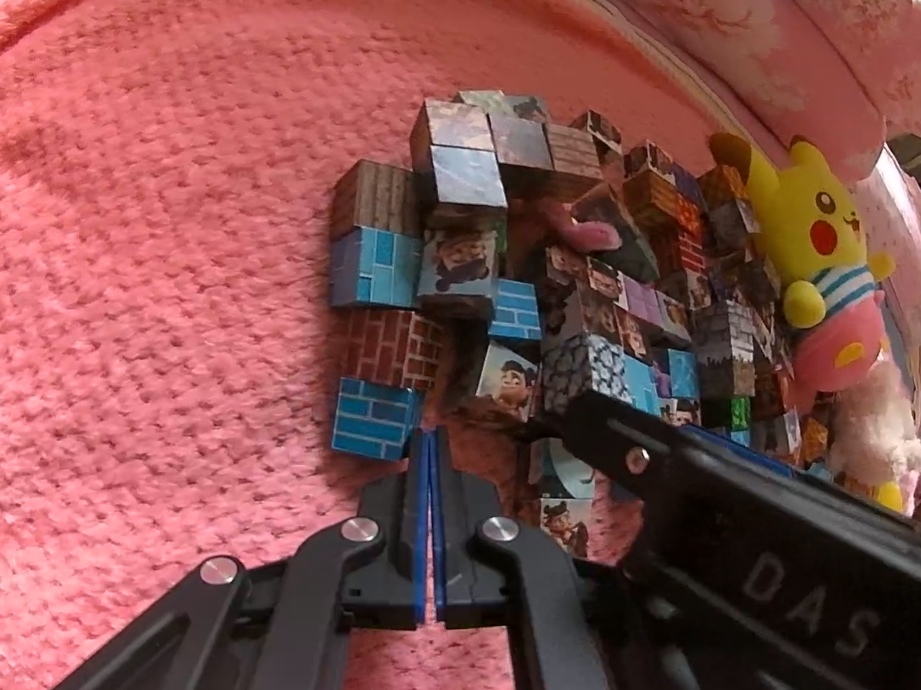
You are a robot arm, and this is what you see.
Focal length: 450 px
Prompt: Could you tell me whether the dark picture-printed cardboard cube at 456,271 would fit into a gap 0.01 m wide?
(A) No (B) Yes
Response: (A)

Prompt: Along the viewing direction, how far away is the fuzzy pink blanket at 97,374?
(A) 0.158 m (B) 0.095 m (C) 0.260 m
Response: (B)

Prompt: What's the as-the-crow-flies distance from the fuzzy pink blanket at 97,374 to the dark picture-printed cardboard cube at 456,271?
(A) 0.050 m (B) 0.105 m
Response: (B)

